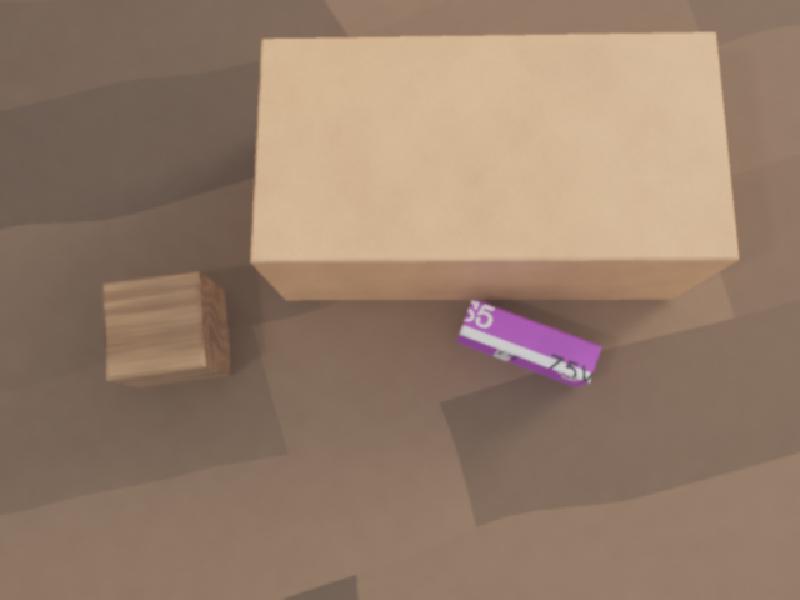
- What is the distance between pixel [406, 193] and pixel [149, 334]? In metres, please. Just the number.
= 0.11
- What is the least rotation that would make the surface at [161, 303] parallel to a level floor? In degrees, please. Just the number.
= 0
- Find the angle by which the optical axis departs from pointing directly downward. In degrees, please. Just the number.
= 12
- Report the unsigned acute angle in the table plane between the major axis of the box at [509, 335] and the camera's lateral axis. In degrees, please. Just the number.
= 21
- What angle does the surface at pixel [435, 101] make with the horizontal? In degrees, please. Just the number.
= 0
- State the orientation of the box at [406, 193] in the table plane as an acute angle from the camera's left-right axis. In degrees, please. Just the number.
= 0
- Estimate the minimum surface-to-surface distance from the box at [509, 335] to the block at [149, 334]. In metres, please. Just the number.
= 0.10
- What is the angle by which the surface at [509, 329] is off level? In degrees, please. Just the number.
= 0
